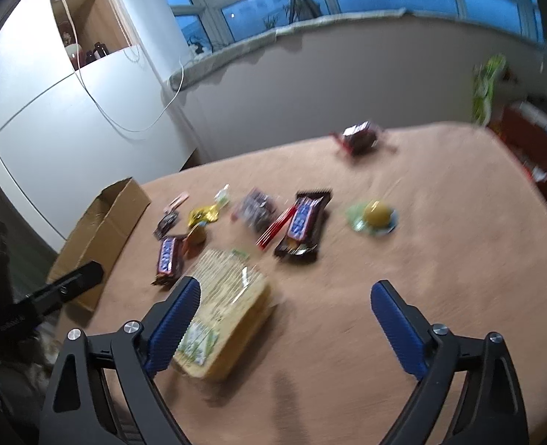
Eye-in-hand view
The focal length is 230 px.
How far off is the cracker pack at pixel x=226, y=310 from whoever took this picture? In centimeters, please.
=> 15.8 centimeters.
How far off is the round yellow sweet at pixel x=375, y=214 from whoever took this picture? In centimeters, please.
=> 19.5 centimeters.
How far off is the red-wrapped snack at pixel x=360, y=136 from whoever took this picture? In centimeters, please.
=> 26.4 centimeters.
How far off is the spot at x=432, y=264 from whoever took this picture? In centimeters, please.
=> 15.5 centimeters.
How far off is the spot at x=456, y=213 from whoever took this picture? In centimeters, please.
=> 17.2 centimeters.
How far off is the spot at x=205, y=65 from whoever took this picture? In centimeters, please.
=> 60.6 centimeters.
